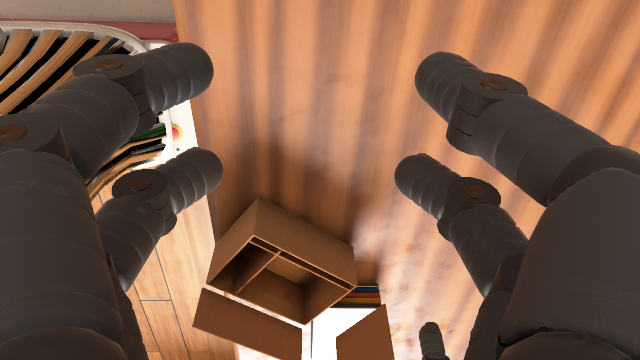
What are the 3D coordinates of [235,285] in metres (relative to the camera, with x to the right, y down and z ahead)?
(-0.099, 0.124, 0.483)

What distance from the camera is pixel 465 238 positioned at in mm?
118

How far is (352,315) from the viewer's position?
1.758ft

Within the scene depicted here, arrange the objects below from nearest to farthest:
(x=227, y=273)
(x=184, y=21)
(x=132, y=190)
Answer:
(x=132, y=190) → (x=184, y=21) → (x=227, y=273)

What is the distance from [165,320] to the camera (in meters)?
1.808

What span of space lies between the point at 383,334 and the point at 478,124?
0.411m

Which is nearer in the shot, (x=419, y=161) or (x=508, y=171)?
(x=508, y=171)

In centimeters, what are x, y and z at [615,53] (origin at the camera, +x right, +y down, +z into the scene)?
(26.2, -11.2, 36.5)

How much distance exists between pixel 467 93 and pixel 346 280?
1.267 feet

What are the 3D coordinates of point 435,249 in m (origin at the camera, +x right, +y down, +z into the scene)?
(0.146, 0.088, 0.519)

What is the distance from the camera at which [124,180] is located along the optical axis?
4.88 inches

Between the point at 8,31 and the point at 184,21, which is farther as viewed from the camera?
the point at 8,31

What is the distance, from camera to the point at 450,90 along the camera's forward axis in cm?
10.7

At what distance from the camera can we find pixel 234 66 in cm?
36.7

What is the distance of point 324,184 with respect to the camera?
452 mm

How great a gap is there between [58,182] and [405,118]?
0.363 metres

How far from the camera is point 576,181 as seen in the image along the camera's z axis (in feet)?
0.252

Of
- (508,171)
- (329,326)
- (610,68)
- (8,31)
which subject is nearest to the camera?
(508,171)

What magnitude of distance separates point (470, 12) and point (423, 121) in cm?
10.6

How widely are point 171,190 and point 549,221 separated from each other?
0.102 m

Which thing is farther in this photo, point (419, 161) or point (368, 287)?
point (368, 287)

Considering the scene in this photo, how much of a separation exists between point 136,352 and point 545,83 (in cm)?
40.6

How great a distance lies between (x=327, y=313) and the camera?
53.2 centimetres
